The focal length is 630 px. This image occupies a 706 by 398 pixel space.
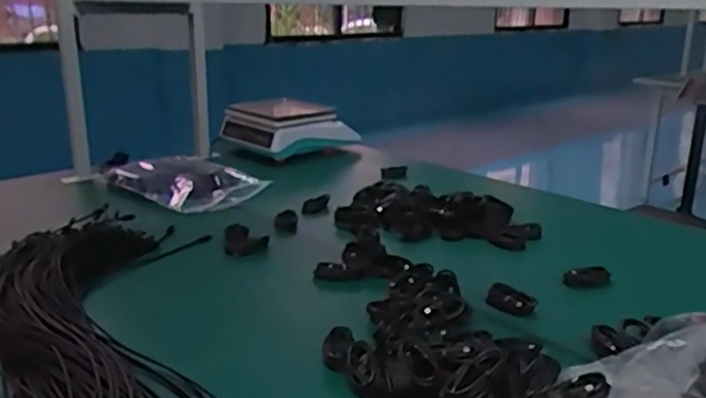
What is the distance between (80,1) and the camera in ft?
4.040

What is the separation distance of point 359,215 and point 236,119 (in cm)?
59.1

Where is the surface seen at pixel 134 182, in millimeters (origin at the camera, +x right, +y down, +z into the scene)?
(-467, -35, 1358)

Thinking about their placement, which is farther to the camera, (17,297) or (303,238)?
(303,238)

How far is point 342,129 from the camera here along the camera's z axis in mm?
1768

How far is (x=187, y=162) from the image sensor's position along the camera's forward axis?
4.736 ft

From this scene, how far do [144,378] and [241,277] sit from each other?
382mm

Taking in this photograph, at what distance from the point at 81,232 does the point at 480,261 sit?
664 mm

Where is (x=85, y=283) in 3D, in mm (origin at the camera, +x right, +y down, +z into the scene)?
(-392, 123, 928)

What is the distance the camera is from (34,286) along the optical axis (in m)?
0.814

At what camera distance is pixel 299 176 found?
145.8cm

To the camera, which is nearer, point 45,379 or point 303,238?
point 45,379

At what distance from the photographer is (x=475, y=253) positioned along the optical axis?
1.084 meters

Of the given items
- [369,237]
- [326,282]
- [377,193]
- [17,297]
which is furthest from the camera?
[377,193]

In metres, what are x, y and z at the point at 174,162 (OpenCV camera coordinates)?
(-0.399, -0.082, 1.420)

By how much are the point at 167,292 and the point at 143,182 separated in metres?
0.448

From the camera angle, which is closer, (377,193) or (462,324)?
(462,324)

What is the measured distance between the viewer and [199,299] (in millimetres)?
1036

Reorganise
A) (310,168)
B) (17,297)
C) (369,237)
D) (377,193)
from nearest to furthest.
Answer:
(17,297), (369,237), (377,193), (310,168)

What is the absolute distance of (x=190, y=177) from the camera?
4.320ft

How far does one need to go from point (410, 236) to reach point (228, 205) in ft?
1.293

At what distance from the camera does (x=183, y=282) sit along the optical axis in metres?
1.034

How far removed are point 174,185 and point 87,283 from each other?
37.0 cm
